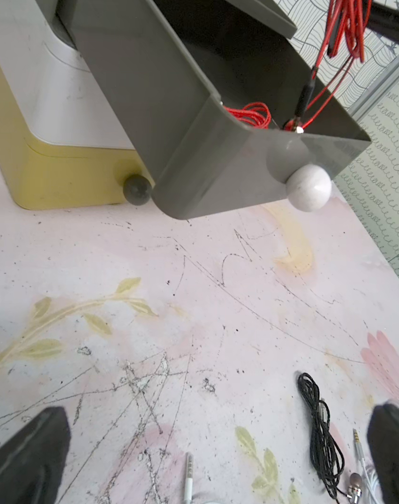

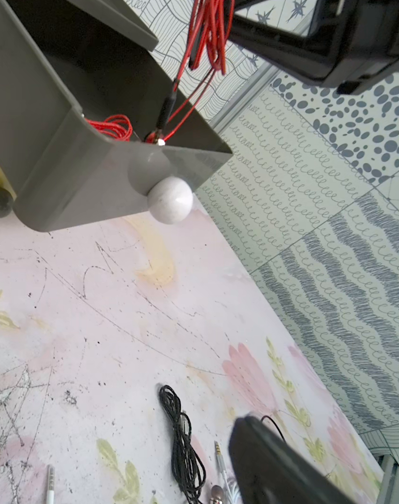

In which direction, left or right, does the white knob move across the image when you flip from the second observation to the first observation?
right

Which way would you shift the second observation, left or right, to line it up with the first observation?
right

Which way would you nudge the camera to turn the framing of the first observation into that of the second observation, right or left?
right

